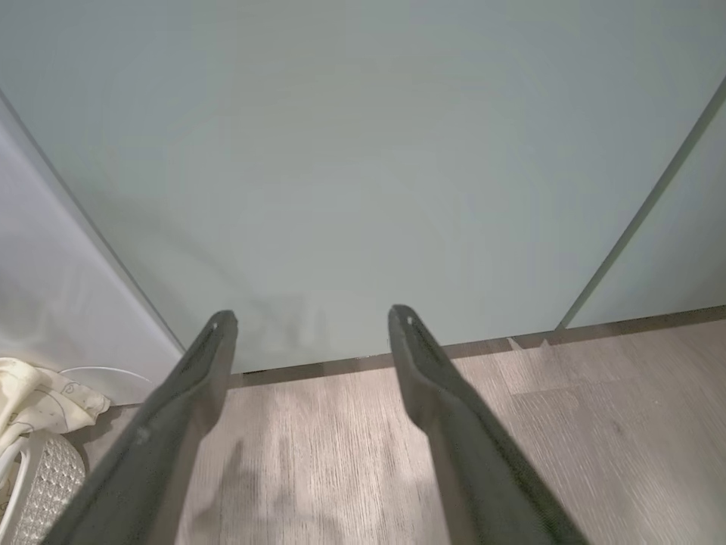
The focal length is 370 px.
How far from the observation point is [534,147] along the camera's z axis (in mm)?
250

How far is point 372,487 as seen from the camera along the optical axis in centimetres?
41.6

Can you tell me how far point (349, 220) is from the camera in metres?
0.26

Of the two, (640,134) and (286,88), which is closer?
(286,88)

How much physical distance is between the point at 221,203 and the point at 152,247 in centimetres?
6.4

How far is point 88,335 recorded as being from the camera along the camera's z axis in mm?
305

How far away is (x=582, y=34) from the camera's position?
0.651 feet

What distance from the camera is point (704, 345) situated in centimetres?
54.2

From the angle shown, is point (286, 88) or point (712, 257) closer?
point (286, 88)

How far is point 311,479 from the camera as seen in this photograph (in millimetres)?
418

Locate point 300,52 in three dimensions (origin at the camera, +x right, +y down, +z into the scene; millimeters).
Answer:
(-30, -105, 174)

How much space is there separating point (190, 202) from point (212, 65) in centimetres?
8.7

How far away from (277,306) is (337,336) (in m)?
0.09

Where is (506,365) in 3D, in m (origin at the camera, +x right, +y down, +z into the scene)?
(0.190, 0.126, 0.524)

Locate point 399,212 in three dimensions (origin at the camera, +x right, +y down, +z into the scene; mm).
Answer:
(25, -43, 269)

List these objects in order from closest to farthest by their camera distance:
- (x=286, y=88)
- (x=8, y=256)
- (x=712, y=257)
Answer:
(x=286, y=88) < (x=8, y=256) < (x=712, y=257)

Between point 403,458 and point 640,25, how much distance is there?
0.43 m

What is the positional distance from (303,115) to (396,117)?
0.05 metres

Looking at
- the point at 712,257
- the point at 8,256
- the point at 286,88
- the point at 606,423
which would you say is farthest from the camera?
the point at 606,423

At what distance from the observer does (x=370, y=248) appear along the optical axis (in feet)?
0.96

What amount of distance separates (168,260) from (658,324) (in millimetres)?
642

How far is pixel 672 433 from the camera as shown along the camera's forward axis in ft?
1.53

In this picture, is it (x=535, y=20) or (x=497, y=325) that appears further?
(x=497, y=325)
